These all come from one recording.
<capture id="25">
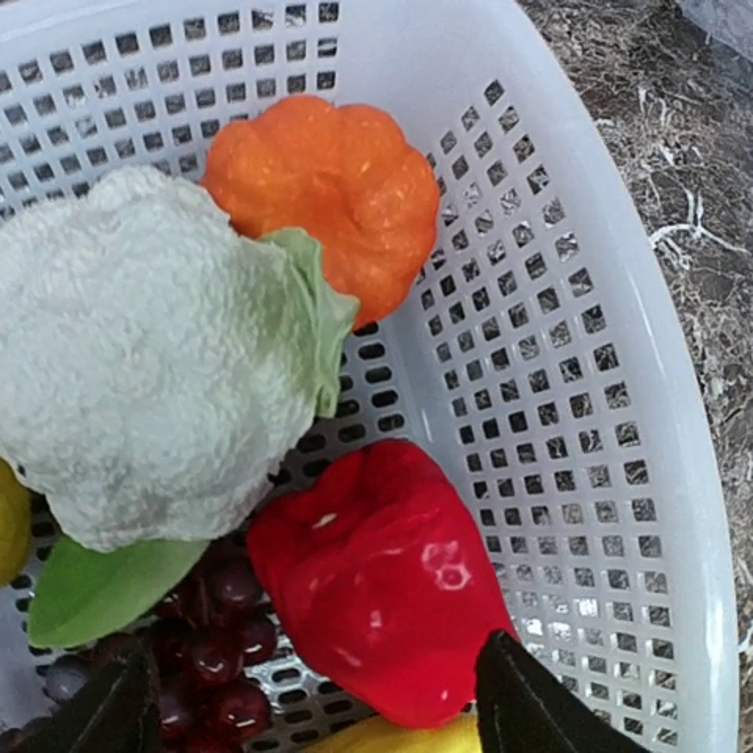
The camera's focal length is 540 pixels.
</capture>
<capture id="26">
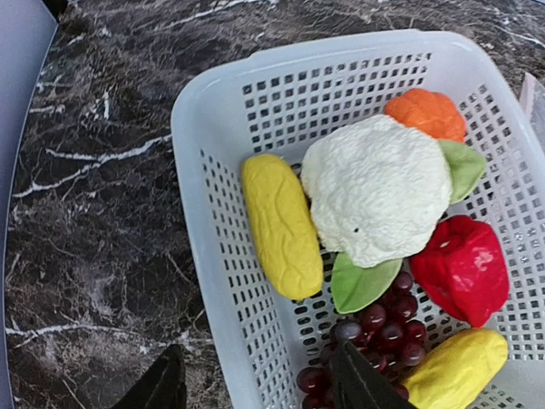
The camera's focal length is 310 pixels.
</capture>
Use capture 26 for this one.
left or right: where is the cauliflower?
right

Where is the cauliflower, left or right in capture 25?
left

